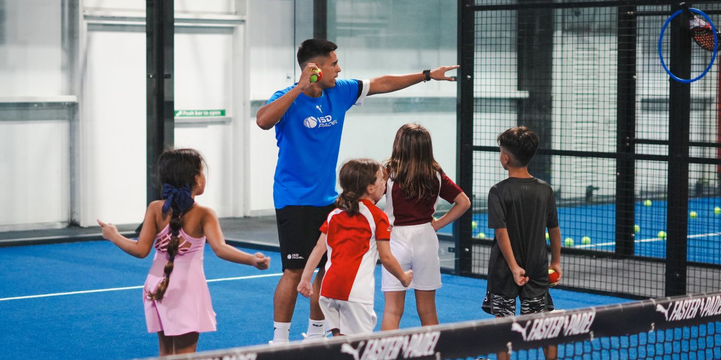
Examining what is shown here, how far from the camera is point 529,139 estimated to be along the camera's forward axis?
893 centimetres

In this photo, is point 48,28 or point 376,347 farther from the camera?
point 48,28

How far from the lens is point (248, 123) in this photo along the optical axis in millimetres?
21067

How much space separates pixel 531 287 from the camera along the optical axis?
29.6 ft

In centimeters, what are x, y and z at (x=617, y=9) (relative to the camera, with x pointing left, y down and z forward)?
(-219, -146, 1560)

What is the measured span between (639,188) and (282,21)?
21.4 feet

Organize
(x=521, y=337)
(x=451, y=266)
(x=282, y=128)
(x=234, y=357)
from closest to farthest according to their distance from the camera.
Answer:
(x=234, y=357) → (x=521, y=337) → (x=282, y=128) → (x=451, y=266)

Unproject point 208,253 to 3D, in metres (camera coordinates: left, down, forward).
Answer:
(1.50, 0.72, 18.02)

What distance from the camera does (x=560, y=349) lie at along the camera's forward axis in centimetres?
1011

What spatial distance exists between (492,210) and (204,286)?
1827 millimetres

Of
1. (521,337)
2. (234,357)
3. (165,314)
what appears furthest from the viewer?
(165,314)

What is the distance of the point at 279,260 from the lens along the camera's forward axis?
56.6ft

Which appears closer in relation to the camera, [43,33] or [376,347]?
[376,347]

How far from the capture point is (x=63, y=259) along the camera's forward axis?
56.4 feet

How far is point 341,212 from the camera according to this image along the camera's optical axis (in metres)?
8.16

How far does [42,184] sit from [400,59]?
4740 millimetres

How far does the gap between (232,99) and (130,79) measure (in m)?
1.53

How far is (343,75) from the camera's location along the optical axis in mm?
17183

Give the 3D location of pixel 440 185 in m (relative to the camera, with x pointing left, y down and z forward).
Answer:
(-0.41, 0.03, 9.25)

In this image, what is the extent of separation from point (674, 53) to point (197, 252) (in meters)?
6.23

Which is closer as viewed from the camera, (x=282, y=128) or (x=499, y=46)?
(x=282, y=128)

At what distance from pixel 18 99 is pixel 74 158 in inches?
50.3

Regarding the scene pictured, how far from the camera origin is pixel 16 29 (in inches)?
746
